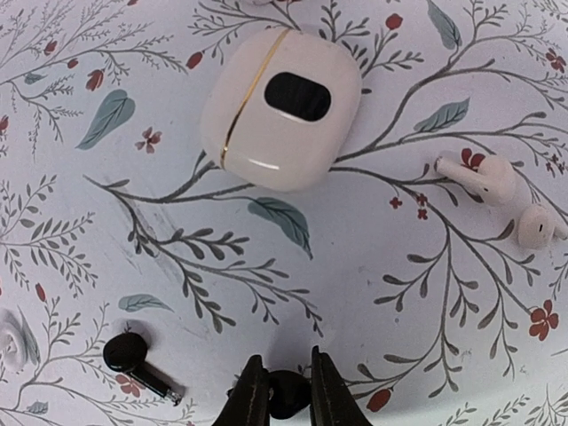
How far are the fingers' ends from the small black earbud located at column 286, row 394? 1.0cm
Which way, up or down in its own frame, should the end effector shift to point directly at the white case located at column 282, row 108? up
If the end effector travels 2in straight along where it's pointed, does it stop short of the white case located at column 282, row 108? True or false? false
